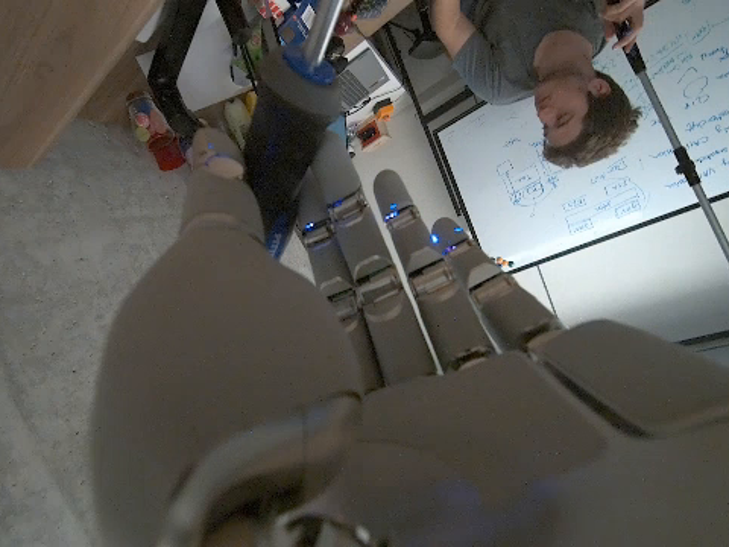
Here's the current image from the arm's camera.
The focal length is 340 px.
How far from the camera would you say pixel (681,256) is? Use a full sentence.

Along the camera's viewing axis, pixel (681,256) is 1769 mm out.

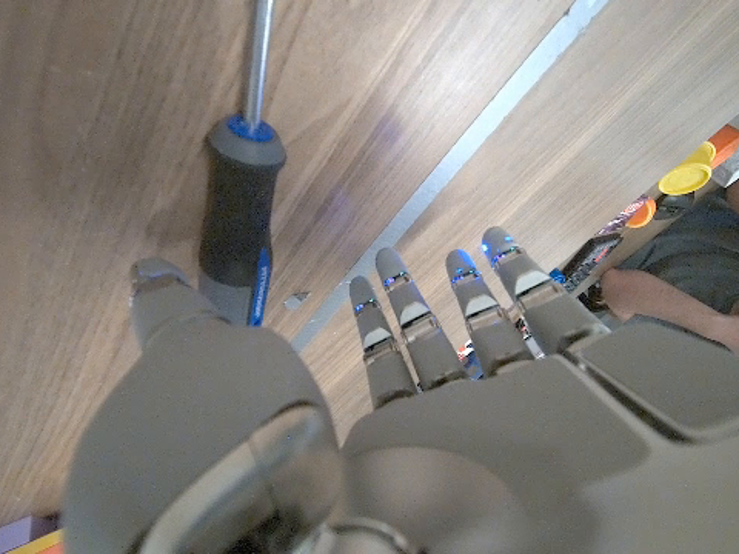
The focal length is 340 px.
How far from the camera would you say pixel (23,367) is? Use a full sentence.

Along the camera's viewing axis, pixel (23,367) is 142 mm out.

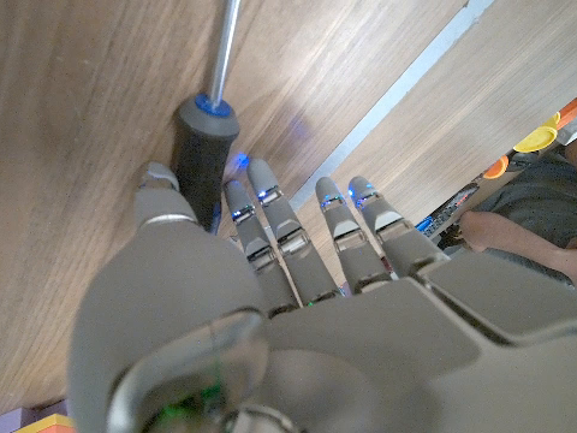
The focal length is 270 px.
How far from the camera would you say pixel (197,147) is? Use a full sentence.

Along the camera's viewing axis, pixel (197,147) is 104 mm out.

